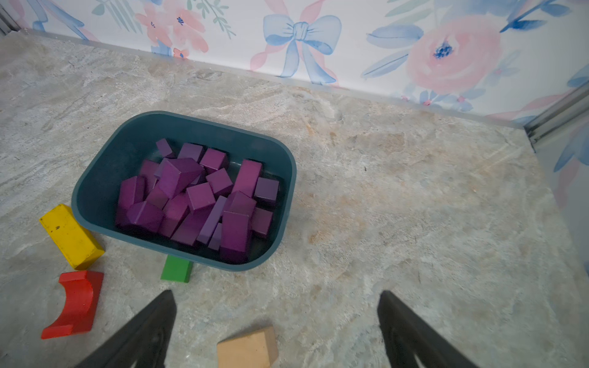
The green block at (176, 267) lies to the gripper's left.
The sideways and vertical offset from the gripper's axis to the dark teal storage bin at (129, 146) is 0.209 m left and 0.004 m up.
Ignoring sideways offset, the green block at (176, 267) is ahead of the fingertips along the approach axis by 0.118 m.
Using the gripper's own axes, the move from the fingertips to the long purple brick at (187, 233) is 0.121 m left, 0.082 m down and 0.145 m forward.
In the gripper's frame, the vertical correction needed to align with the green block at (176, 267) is 0.108 m down.
